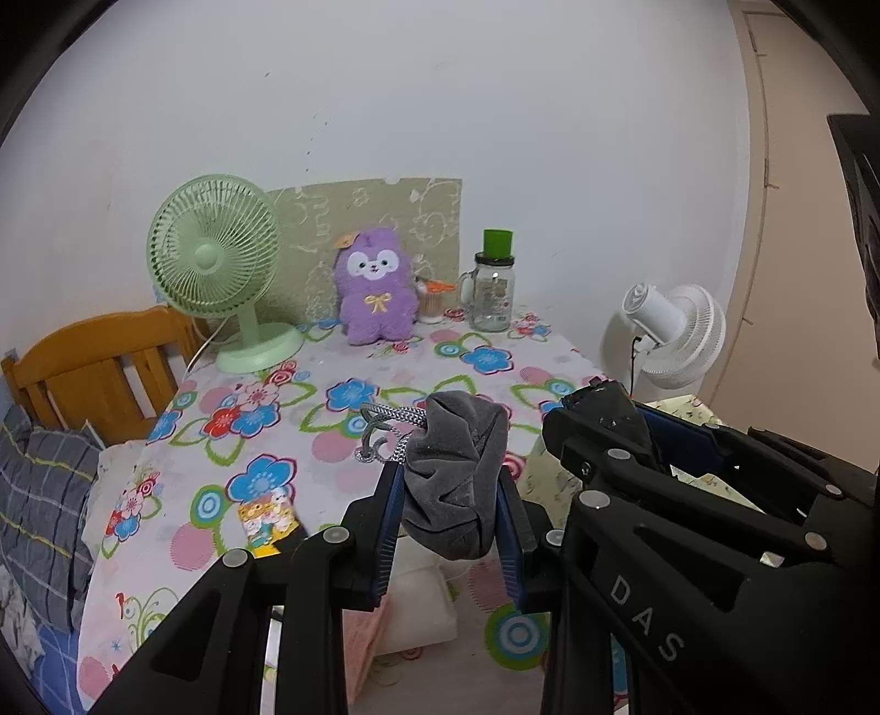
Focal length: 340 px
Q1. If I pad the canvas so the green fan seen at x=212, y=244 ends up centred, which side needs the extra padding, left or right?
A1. Left

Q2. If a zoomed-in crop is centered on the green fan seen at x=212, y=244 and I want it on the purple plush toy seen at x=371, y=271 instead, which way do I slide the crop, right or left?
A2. Right

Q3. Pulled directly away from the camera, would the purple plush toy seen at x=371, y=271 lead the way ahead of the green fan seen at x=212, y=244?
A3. Yes

